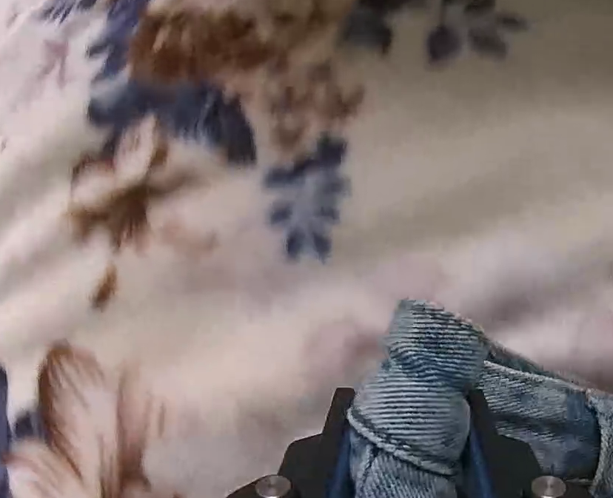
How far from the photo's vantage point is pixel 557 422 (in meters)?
0.093

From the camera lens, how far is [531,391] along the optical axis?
9.7cm

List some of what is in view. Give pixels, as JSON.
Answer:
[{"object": "floral blanket", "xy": [475, 164]}]

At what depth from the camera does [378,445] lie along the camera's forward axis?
0.271 ft

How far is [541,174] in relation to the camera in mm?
146

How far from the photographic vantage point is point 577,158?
0.476 ft
